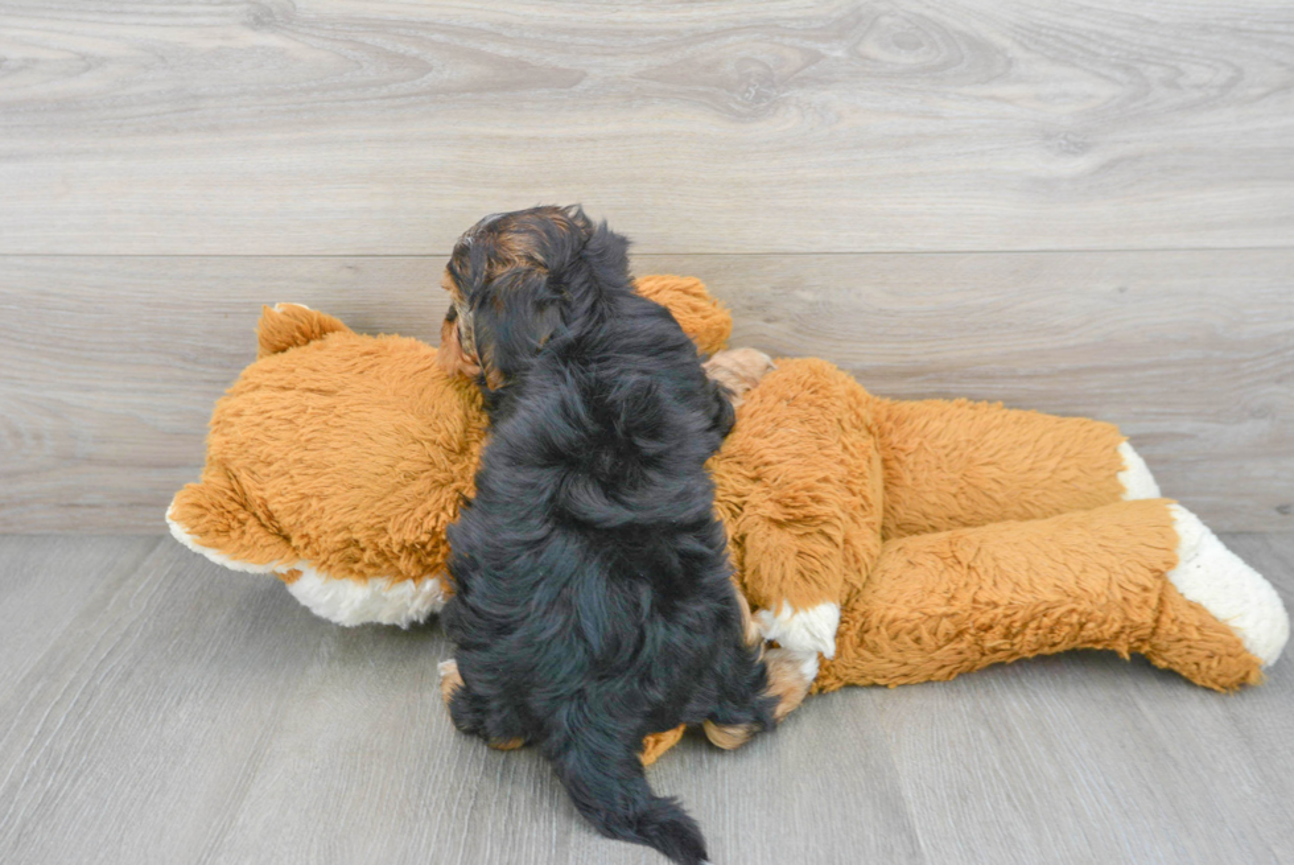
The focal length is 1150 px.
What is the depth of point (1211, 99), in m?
0.582
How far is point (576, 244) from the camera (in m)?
0.494
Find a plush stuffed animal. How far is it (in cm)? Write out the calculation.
Location: (792, 507)
Edge pixels: (214, 444), (1276, 594)
Span in pixels = sqrt((1276 - 214)^2 + (594 - 444)^2) = 1073 px
Real span ≈ 50.0 cm
Depth = focal length * real span / span in pixels = 1150 * 50.0 / 1073 = 53.6 cm
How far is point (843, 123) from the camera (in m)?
0.584
